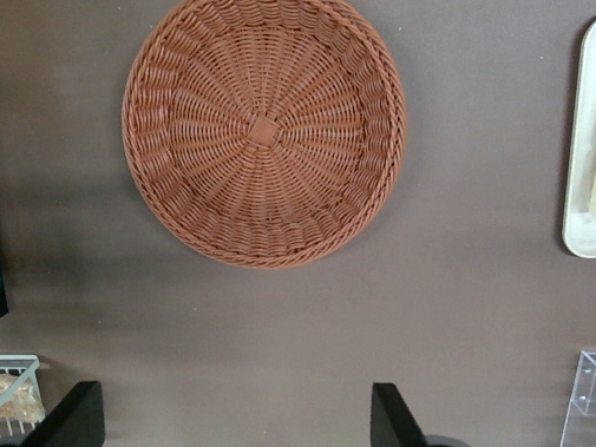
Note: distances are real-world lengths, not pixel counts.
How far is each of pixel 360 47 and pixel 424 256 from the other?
254 millimetres

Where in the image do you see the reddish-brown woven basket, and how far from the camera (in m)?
[263, 132], 0.510 m

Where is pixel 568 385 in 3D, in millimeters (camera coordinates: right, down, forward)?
(354, 213, 607)

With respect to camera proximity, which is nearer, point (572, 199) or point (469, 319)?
point (572, 199)

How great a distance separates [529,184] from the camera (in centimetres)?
53.6

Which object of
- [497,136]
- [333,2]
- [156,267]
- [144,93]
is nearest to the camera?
[333,2]

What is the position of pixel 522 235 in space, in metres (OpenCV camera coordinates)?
(0.264, 0.015, 0.552)

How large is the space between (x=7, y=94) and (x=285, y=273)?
1.277 ft

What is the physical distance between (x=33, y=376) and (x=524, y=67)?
72.4cm

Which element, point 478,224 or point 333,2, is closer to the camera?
point 333,2

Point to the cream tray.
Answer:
(594, 232)

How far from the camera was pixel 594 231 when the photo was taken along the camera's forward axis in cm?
54.4

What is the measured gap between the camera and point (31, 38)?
0.50 metres

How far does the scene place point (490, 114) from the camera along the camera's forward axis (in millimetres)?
515

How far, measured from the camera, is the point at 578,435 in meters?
0.63

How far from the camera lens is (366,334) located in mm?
594

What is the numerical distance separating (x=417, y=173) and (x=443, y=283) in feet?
0.47

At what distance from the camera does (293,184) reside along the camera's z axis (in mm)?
529

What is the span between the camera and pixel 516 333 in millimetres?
588
